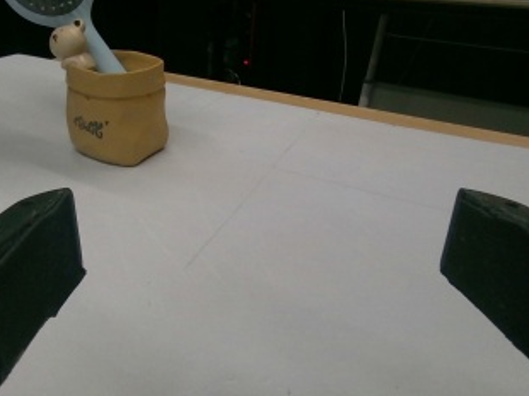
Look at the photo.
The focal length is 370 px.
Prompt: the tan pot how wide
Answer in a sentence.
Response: For the tan pot, the width is 3.0 inches.

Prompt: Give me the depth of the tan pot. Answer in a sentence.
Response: The photo places the tan pot at a depth of 10.9 inches.

